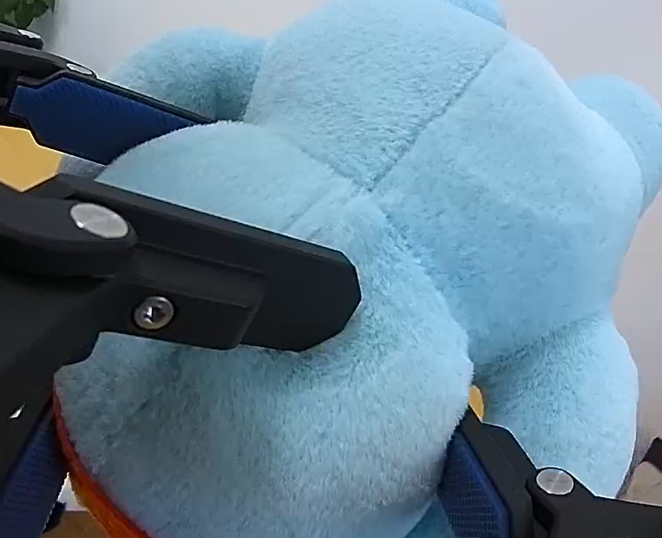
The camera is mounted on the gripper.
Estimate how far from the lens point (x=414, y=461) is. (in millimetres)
Close to 94 millimetres.
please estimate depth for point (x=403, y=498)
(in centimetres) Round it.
Maybe 10 centimetres.
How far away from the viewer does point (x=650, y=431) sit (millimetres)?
Roughly 840 millimetres from the viewpoint.
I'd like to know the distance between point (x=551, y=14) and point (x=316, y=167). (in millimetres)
Approximately 772 millimetres.
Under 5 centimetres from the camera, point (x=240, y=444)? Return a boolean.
false
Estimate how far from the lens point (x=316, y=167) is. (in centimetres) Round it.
11 centimetres from the camera.
